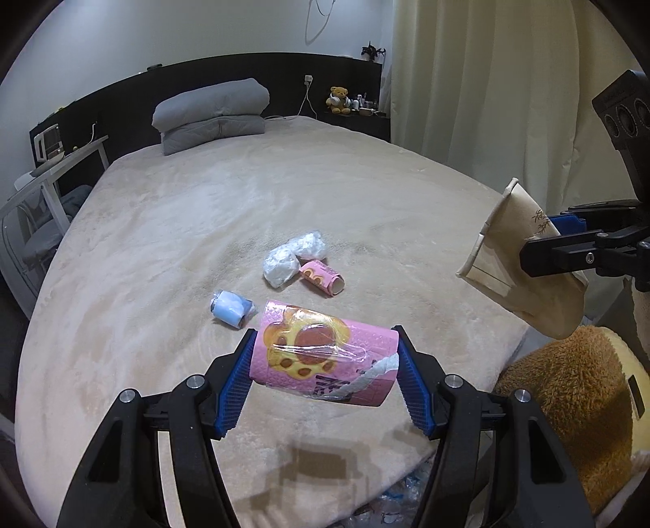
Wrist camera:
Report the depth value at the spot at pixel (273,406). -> Approximately 23.0 centimeters.
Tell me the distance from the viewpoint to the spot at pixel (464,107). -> About 118.0 centimeters from the camera.
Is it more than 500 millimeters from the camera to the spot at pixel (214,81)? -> yes
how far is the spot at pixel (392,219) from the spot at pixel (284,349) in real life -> Roughly 46.1 centimeters in a straight line.
